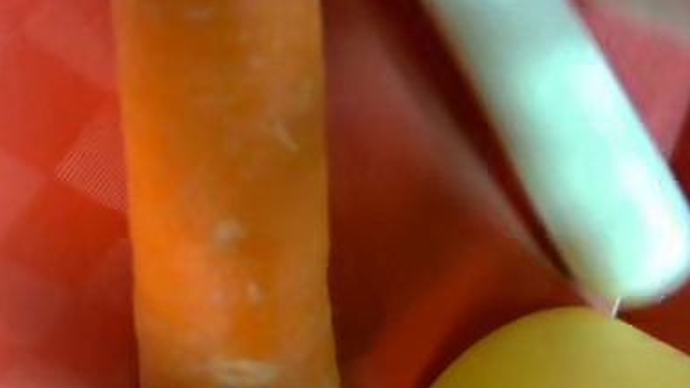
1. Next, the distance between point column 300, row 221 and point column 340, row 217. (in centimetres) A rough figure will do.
2cm
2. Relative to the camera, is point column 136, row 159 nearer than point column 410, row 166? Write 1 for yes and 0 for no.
1
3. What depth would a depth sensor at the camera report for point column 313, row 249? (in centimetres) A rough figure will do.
7cm
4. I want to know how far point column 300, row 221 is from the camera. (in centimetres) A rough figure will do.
7cm
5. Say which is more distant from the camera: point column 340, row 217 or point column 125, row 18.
point column 340, row 217
